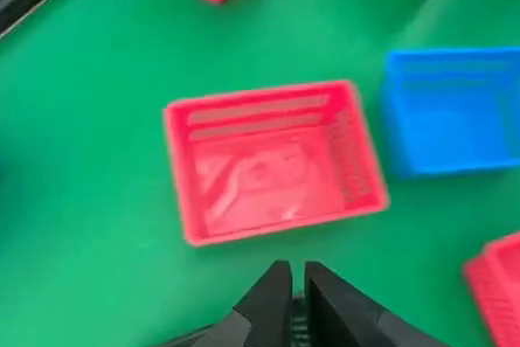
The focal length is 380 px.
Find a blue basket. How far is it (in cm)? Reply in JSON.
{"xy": [472, 111], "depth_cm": 38.7}
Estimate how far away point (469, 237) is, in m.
0.355
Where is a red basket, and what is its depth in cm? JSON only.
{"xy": [277, 167], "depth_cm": 34.4}
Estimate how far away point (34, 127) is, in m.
0.327
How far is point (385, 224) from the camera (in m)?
0.348
